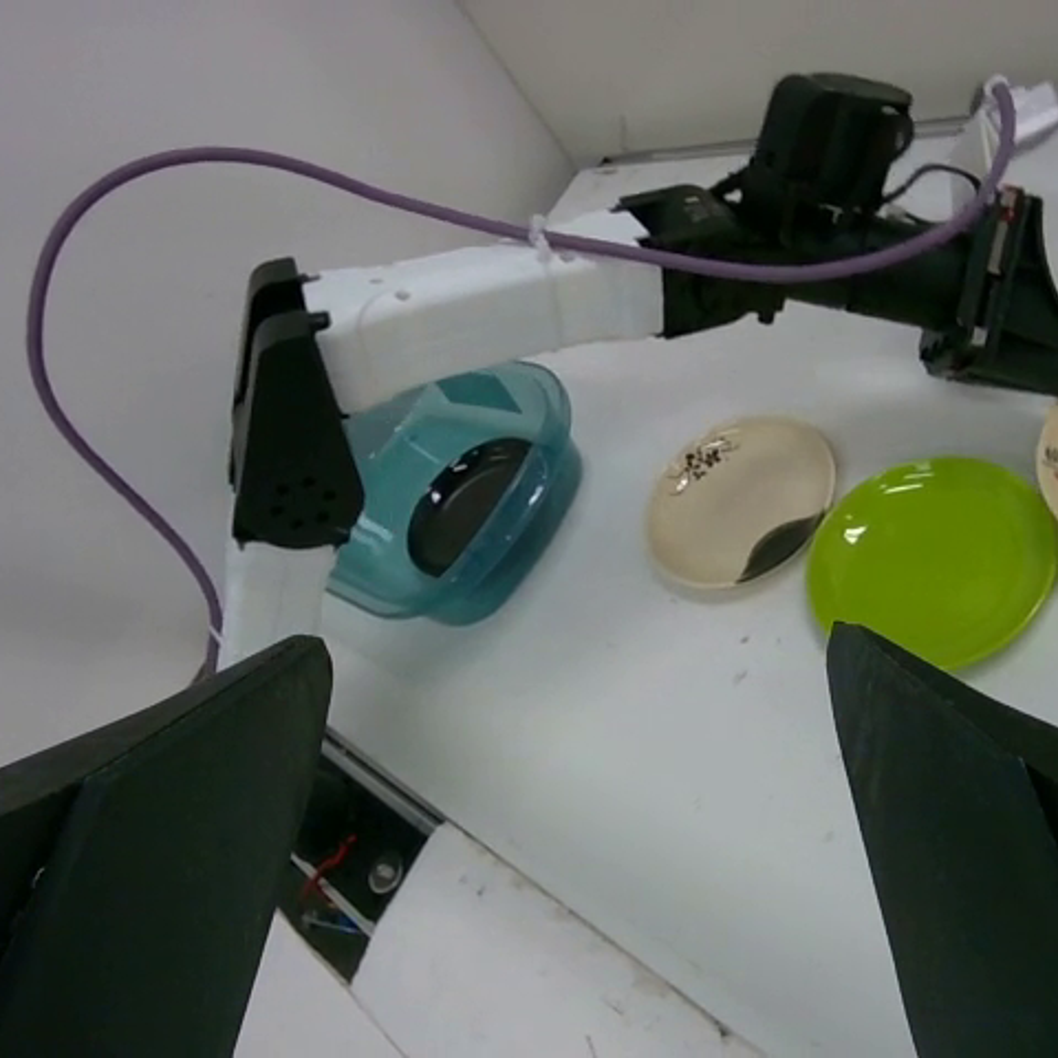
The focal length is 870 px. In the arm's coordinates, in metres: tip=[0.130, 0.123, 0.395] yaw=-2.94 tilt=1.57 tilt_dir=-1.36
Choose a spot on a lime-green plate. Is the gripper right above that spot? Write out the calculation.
Lime-green plate: at (935, 556)
Where the gripper would land: (1008, 1024)
Gap right in the image ≈ 0.030 m, ignoring height (the point only appears left of the landing spot because of the viewpoint)
Gap up in the image ≈ 0.254 m
Image right, in the arm's axes = (cos(yaw), sin(yaw)) = (cos(-2.94), sin(-2.94)) = (-0.980, -0.200)
Image up, in the arm's axes = (-sin(yaw), cos(yaw)) = (0.200, -0.980)
Move = gap right · image right + gap up · image up = 0.030 · (-0.980, -0.200) + 0.254 · (0.200, -0.980) = (0.021, -0.255) m
Goal = tip + move = (0.130, 0.123) + (0.021, -0.255) = (0.151, -0.132) m
Length of the move = √(0.021² + (-0.255)²) = 0.256 m
Lined up (within 0.02 m)? 0.256 ≥ 0.02, so no
